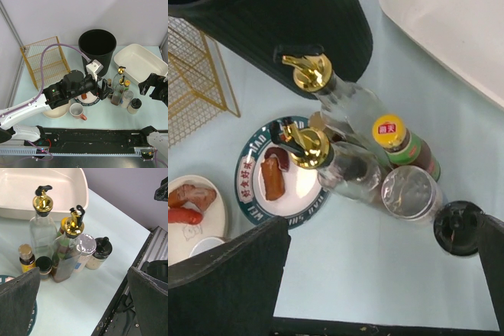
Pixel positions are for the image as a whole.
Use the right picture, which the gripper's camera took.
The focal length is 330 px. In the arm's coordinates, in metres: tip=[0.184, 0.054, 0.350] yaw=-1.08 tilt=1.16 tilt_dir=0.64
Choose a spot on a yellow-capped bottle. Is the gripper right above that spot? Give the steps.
Yellow-capped bottle: pixel (393, 134)
Going straight down, the gripper lands at: (451, 249)
Gap right in the picture ≈ -0.040 m
Gap up in the picture ≈ 0.106 m
Picture right, in the arm's axes = (cos(yaw), sin(yaw)) = (cos(-1.08), sin(-1.08)) = (0.471, -0.882)
Picture up, in the arm's axes = (-sin(yaw), cos(yaw)) = (0.882, 0.471)
Move = gap right × picture right + gap up × picture up = -0.040 × (0.471, -0.882) + 0.106 × (0.882, 0.471) = (0.075, 0.085) m
Target = tip + move = (0.184, 0.054) + (0.075, 0.085) = (0.259, 0.139) m
Length of the move = √(0.075² + 0.085²) = 0.113 m
Lined up (within 0.02 m)? 0.113 ≥ 0.02, so no
